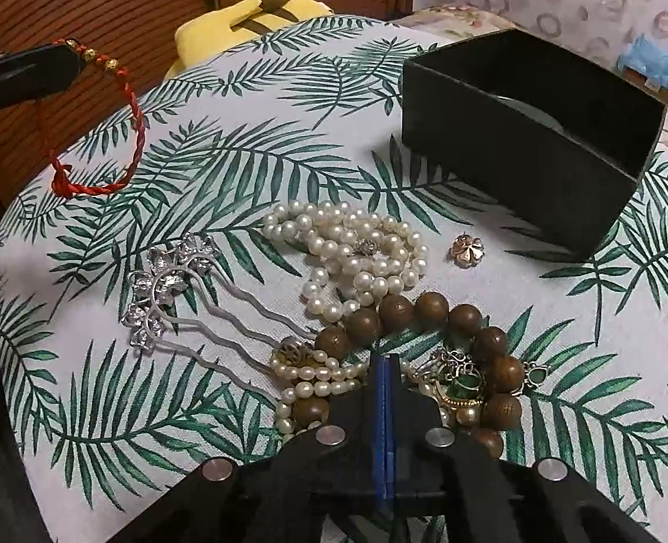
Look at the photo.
How far does pixel (501, 345) sit from pixel (218, 58)? [inches]
Answer: 15.2
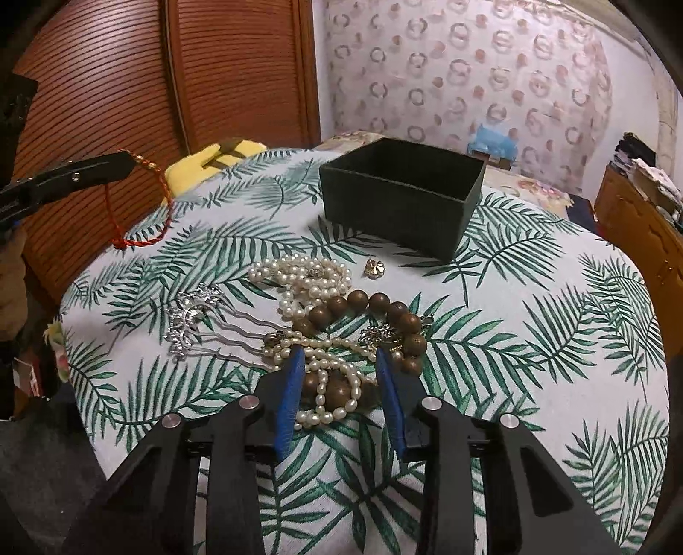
How far does pixel (134, 145) sit from pixel (414, 173)? [inches]
Answer: 34.3
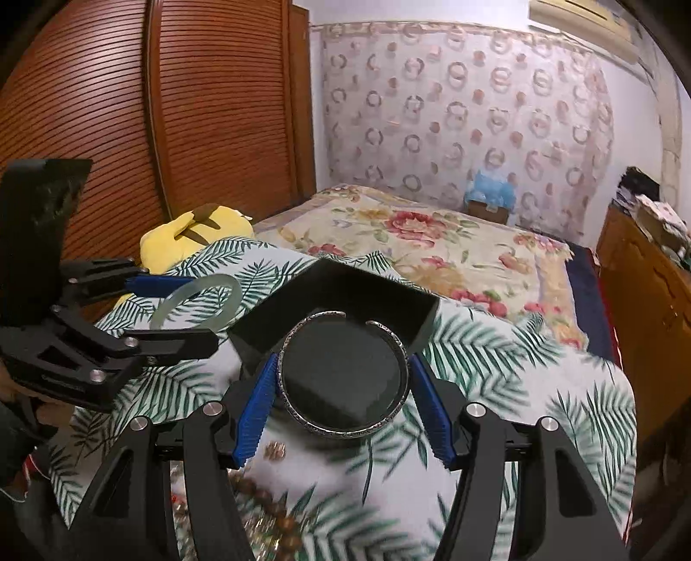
How far does pixel (222, 156) sit from pixel (312, 200)? [inches]
Answer: 21.9
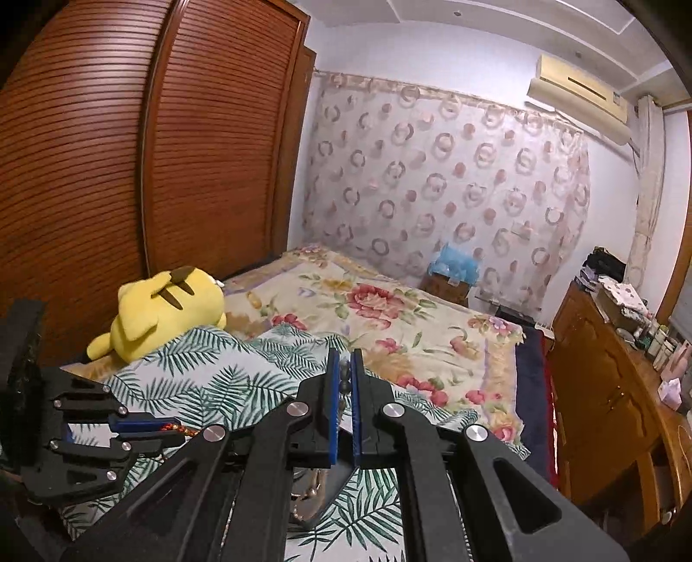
How far does pixel (370, 89) sit from pixel (255, 219)? [inches]
Answer: 57.7
